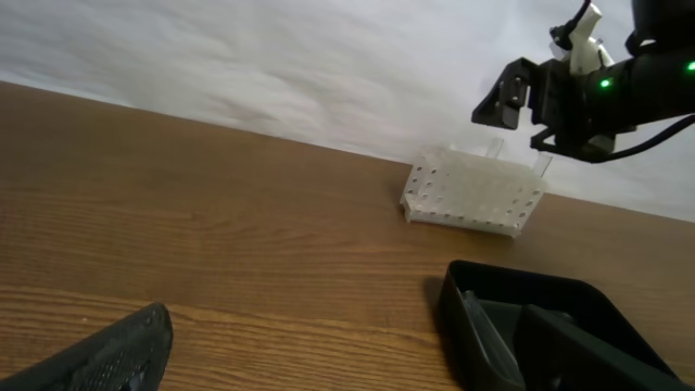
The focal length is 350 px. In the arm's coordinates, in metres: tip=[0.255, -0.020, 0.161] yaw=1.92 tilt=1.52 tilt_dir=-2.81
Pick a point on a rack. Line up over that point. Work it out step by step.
Rack: at (472, 194)
Spot straight below the gripper: below the image
Gap right in the image ≈ 0.204 m
Gap up in the image ≈ 0.359 m
Image right, in the arm's axes = (cos(yaw), sin(yaw)) = (cos(1.92), sin(1.92)) = (-0.342, 0.940)
Image up, in the arm's axes = (-sin(yaw), cos(yaw)) = (-0.940, -0.342)
Move = gap right × image right + gap up × image up = 0.204 × (-0.342, 0.940) + 0.359 × (-0.940, -0.342) = (-0.407, 0.069) m
Goal = tip + move = (0.255, -0.020) + (-0.407, 0.069) = (-0.152, 0.049) m
Distance to move = √((-0.407)² + 0.069²) = 0.413 m
Lined up before the move (within 0.02 m)? 0.413 ≥ 0.02, so no
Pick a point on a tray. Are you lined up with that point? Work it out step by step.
Tray: at (515, 285)
Spot straight below the gripper: below the image
Gap right in the image ≈ 0.221 m
Gap up in the image ≈ 0.219 m
Image right, in the arm's axes = (cos(yaw), sin(yaw)) = (cos(1.92), sin(1.92)) = (-0.342, 0.940)
Image up, in the arm's axes = (-sin(yaw), cos(yaw)) = (-0.940, -0.342)
Move = gap right × image right + gap up × image up = 0.221 × (-0.342, 0.940) + 0.219 × (-0.940, -0.342) = (-0.281, 0.133) m
Goal = tip + move = (0.255, -0.020) + (-0.281, 0.133) = (-0.026, 0.113) m
Distance to move = √((-0.281)² + 0.133²) = 0.311 m
Lined up (within 0.02 m)? 0.311 ≥ 0.02, so no
